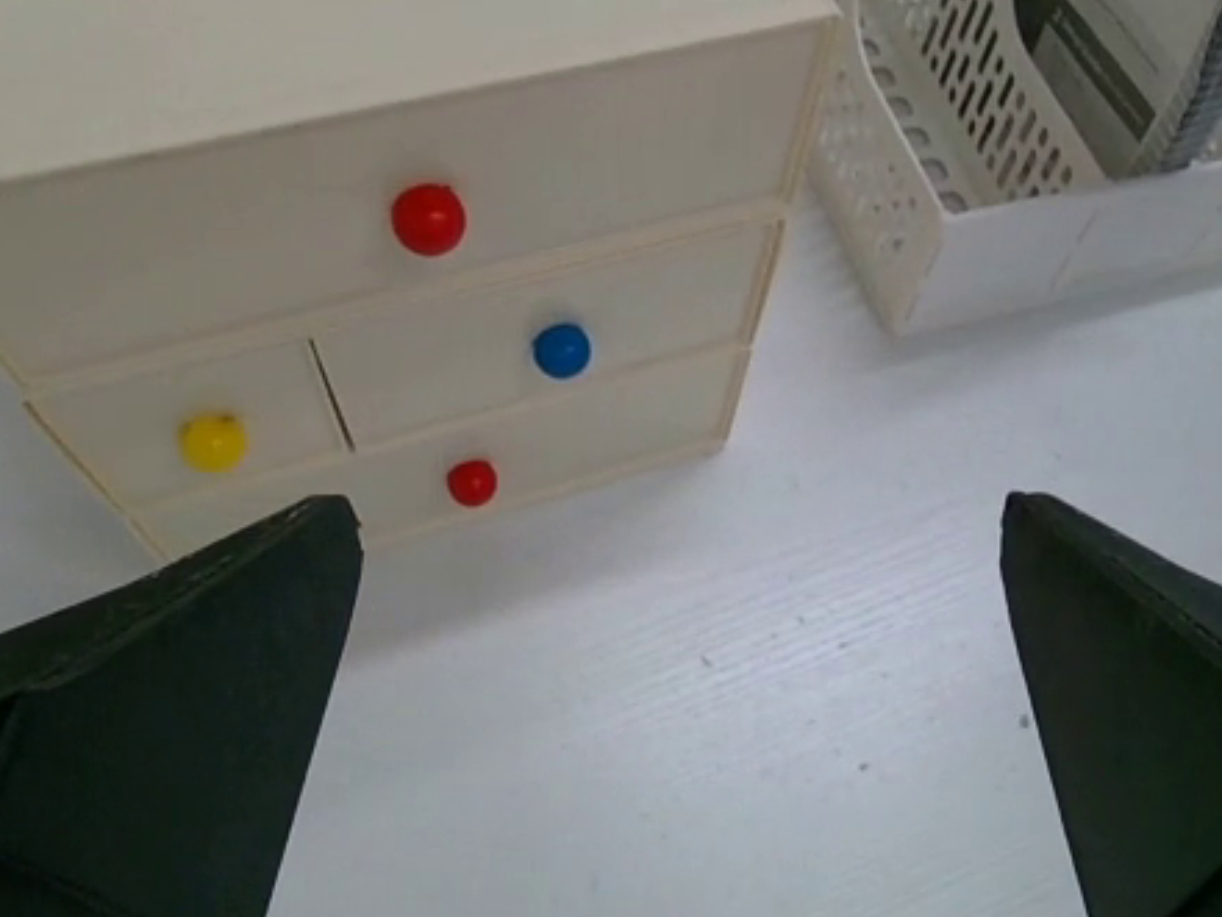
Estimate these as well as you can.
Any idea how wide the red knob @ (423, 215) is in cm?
~1.8 centimeters.
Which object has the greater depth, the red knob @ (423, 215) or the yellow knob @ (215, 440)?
The yellow knob.
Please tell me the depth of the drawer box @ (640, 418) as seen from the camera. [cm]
~43.2 centimeters.
